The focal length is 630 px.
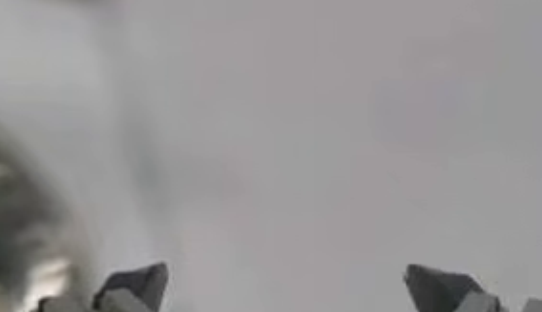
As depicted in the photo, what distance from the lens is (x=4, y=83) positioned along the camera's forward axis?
67.7cm

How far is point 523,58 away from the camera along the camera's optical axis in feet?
1.16

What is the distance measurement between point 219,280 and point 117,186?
164 millimetres

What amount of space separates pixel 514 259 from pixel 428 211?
65 mm

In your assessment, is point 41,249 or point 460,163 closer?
point 41,249

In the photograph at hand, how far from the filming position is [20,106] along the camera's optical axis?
2.197 ft

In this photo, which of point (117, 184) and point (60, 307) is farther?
point (117, 184)

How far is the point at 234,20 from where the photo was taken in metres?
0.60

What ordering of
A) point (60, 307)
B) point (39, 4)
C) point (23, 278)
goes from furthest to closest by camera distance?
point (39, 4)
point (23, 278)
point (60, 307)

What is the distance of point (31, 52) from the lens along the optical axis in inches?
28.59

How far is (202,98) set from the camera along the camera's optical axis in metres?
0.64

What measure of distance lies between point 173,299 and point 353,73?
29.6 cm

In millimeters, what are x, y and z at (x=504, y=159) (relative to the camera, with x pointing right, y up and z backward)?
(131, -2, -356)

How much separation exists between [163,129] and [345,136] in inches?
11.72

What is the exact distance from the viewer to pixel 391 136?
0.43 meters

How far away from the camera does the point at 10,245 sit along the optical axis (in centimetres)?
35.2

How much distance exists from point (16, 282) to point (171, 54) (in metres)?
0.40

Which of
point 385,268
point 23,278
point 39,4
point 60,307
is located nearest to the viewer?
point 60,307

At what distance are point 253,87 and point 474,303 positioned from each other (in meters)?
0.41

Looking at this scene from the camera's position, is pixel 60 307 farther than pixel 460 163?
No

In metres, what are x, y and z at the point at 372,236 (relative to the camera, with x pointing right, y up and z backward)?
(0.069, -0.055, -0.435)

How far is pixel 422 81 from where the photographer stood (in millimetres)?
411

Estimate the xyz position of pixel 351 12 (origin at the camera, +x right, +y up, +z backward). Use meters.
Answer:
(0.060, 0.108, -0.470)
